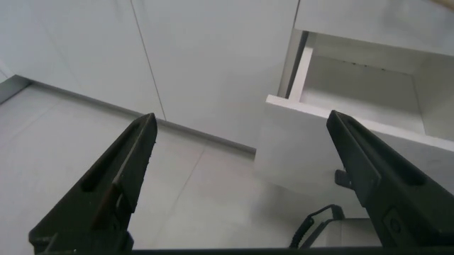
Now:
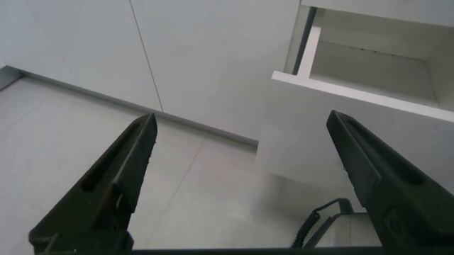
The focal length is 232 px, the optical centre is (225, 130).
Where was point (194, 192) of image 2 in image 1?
[195, 197]
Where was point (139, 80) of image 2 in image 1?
[143, 91]
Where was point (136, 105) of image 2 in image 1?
[138, 113]
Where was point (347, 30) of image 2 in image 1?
[339, 46]
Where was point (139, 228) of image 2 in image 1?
[143, 234]
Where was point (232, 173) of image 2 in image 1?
[231, 180]
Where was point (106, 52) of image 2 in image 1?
[111, 65]
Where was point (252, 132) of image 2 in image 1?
[251, 141]
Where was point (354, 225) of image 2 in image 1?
[344, 231]
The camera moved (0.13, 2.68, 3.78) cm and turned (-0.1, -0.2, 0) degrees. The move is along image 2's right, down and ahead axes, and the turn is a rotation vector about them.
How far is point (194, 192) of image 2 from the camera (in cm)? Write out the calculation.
Match in image 1: (195, 197)
Lens distortion: small
Corrected for the turn = (195, 197) rotated by (0.1, 0.2, 0) degrees = (196, 197)
Shift in y = 197 - 192 = 5 px, too small to triangulate
Depth ≈ 71.3 cm
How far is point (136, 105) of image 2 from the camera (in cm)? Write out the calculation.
Match in image 1: (138, 113)
Lens distortion: small
Corrected for the turn = (138, 113) rotated by (0.1, 0.2, 0) degrees = (139, 113)
Shift in y = 113 - 105 = 8 px, too small to triangulate
Depth ≈ 88.9 cm
